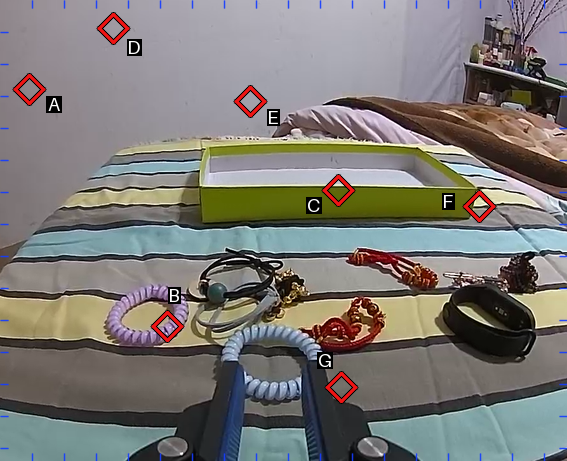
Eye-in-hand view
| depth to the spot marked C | 0.351 m. |
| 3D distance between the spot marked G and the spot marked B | 0.107 m. |
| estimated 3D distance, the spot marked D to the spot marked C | 1.199 m. |
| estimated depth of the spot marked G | 0.188 m. |
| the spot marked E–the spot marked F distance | 1.284 m. |
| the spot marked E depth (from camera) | 1.544 m. |
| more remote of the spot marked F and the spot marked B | The spot marked F. |
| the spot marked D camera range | 1.121 m. |
